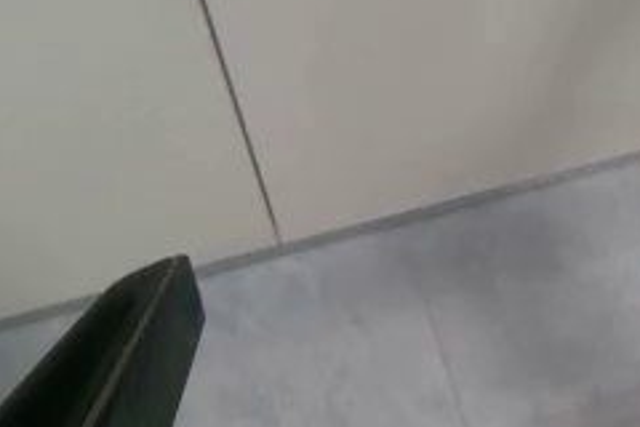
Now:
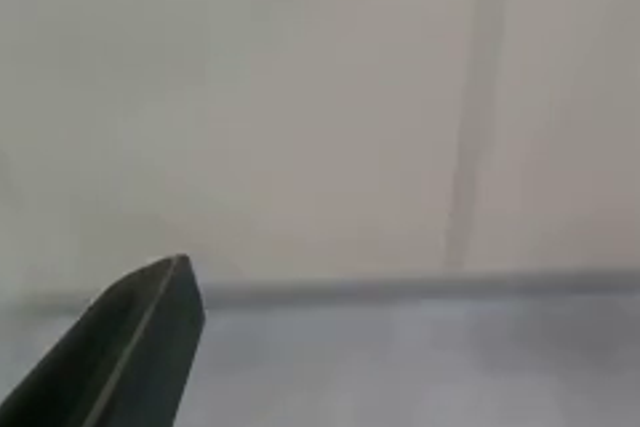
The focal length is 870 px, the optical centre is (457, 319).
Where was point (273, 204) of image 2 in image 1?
[27, 221]
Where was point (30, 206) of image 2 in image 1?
out of view
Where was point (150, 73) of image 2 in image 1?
out of view
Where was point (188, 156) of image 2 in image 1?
out of view
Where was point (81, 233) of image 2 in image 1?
out of view
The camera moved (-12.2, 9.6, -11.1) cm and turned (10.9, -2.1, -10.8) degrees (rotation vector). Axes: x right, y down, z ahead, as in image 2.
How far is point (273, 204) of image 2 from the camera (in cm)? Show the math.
In image 1: (27, 221)
Lens distortion: small
With the camera's turn undone = (27, 221) rotated by (-10.9, 2.1, 10.8) degrees = (80, 313)
Parallax in x = 80 - 273 = -193 px
Pixels from centre = 80 - 457 = -377 px
Depth = (focal length * move right - pixels from centre * move ahead) / parallax = (870 * (-12.2) - (-377) * (-11.1)) / (-193) = (-10614 - 4184.7) / (-193) = -14798.7 / (-193) = 76.7 cm
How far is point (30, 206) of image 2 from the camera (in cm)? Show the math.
In image 1: out of view, so can't triangulate
Depth by eye ~ 72.8 cm
